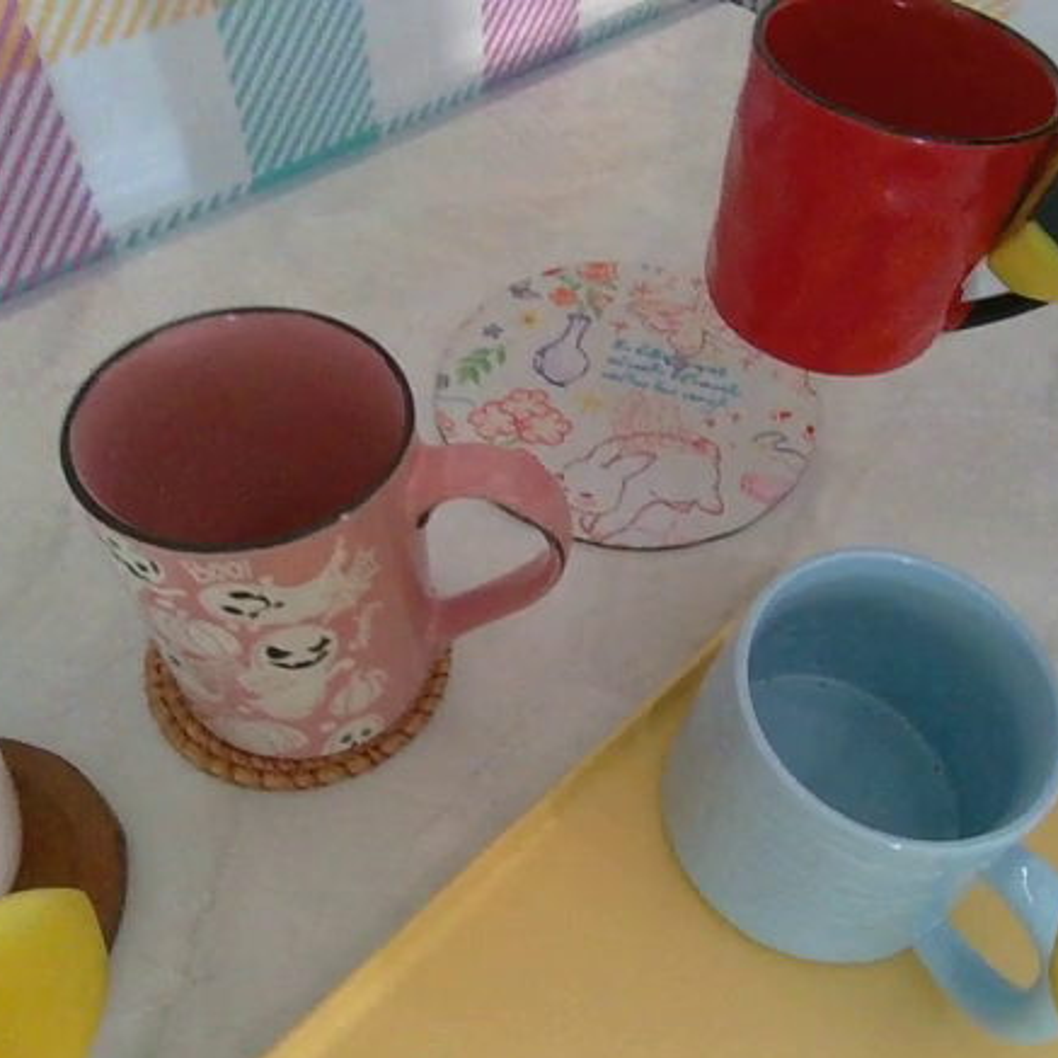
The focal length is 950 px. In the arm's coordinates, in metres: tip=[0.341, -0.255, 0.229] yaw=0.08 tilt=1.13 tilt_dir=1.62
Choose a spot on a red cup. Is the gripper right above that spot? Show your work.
Red cup: pixel (892, 134)
Spot straight below the gripper: below the picture
Offset right in the picture ≈ 0.080 m
Offset up in the picture ≈ 0.202 m
Picture right, in the arm's axes = (cos(yaw), sin(yaw)) = (cos(0.08), sin(0.08)) = (0.997, 0.080)
Picture up, in the arm's axes = (-sin(yaw), cos(yaw)) = (-0.080, 0.997)
Move = offset right * picture right + offset up * picture up = 0.080 * (0.997, 0.080) + 0.202 * (-0.080, 0.997) = (0.064, 0.208) m
Target = tip + move = (0.341, -0.255) + (0.064, 0.208) = (0.405, -0.047) m
Distance to move = sqrt(0.064^2 + 0.208^2) = 0.218 m
Lined up (within 0.02 m)? 0.218 >= 0.02, so no
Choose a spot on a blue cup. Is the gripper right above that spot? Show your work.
Blue cup: pixel (870, 751)
Spot straight below the gripper: below the picture
Offset right in the picture ≈ 0.115 m
Offset up in the picture ≈ 0.128 m
Picture right, in the arm's axes = (cos(yaw), sin(yaw)) = (cos(0.08), sin(0.08)) = (0.997, 0.080)
Picture up, in the arm's axes = (-sin(yaw), cos(yaw)) = (-0.080, 0.997)
Move = offset right * picture right + offset up * picture up = 0.115 * (0.997, 0.080) + 0.128 * (-0.080, 0.997) = (0.104, 0.137) m
Target = tip + move = (0.341, -0.255) + (0.104, 0.137) = (0.445, -0.118) m
Distance to move = sqrt(0.104^2 + 0.137^2) = 0.172 m
Lined up (within 0.02 m)? 0.172 >= 0.02, so no
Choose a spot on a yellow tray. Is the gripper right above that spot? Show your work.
Yellow tray: pixel (570, 1010)
Spot straight below the gripper: below the picture
Offset right in the picture ≈ 0.012 m
Offset up in the picture ≈ 0.045 m
Picture right, in the arm's axes = (cos(yaw), sin(yaw)) = (cos(0.08), sin(0.08)) = (0.997, 0.080)
Picture up, in the arm's axes = (-sin(yaw), cos(yaw)) = (-0.080, 0.997)
Move = offset right * picture right + offset up * picture up = 0.012 * (0.997, 0.080) + 0.045 * (-0.080, 0.997) = (0.008, 0.046) m
Target = tip + move = (0.341, -0.255) + (0.008, 0.046) = (0.349, -0.209) m
Distance to move = sqrt(0.008^2 + 0.046^2) = 0.047 m
Lined up (within 0.02 m)? 0.047 >= 0.02, so no
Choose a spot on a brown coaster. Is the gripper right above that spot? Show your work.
Brown coaster: pixel (214, 756)
Spot straight below the gripper: below the picture
Offset right in the picture ≈ -0.107 m
Offset up in the picture ≈ 0.122 m
Picture right, in the arm's axes = (cos(yaw), sin(yaw)) = (cos(0.08), sin(0.08)) = (0.997, 0.080)
Picture up, in the arm's axes = (-sin(yaw), cos(yaw)) = (-0.080, 0.997)
Move = offset right * picture right + offset up * picture up = -0.107 * (0.997, 0.080) + 0.122 * (-0.080, 0.997) = (-0.116, 0.113) m
Target = tip + move = (0.341, -0.255) + (-0.116, 0.113) = (0.225, -0.142) m
Distance to move = sqrt((-0.116)^2 + 0.113^2) = 0.162 m
Lined up (within 0.02 m)? 0.162 >= 0.02, so no
